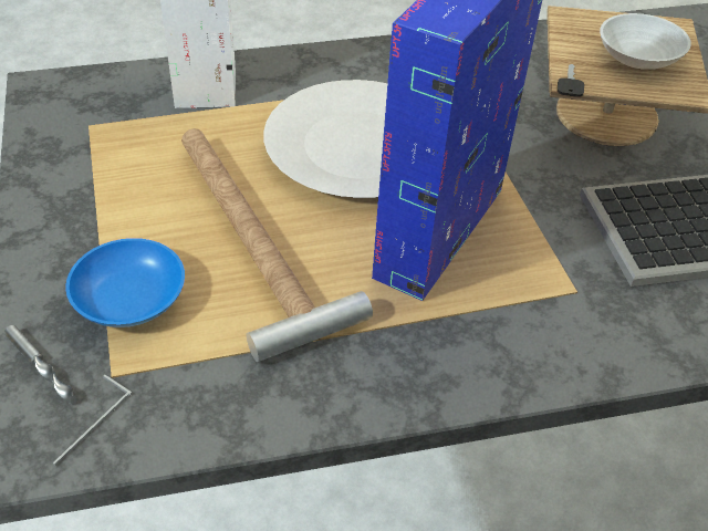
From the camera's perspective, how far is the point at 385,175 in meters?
0.715

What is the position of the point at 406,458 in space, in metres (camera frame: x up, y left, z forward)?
(-0.355, -0.097, 1.589)

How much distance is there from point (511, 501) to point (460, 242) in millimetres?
850

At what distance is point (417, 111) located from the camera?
2.147 feet

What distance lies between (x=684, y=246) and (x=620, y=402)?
193mm

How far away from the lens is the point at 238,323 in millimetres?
766

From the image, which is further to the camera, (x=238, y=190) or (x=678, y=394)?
(x=238, y=190)

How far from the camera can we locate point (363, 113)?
982 millimetres

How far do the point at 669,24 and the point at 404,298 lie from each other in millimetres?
438

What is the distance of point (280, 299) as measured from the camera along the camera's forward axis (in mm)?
766

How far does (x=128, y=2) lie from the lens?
8.763 feet

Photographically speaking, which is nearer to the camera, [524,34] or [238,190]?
[524,34]

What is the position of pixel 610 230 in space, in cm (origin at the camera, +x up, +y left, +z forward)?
(3.4, -25.0, 85.1)

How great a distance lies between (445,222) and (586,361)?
0.564 ft

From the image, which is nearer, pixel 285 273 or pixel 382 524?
pixel 285 273

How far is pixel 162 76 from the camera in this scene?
1.028 m

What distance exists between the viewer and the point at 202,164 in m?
0.882
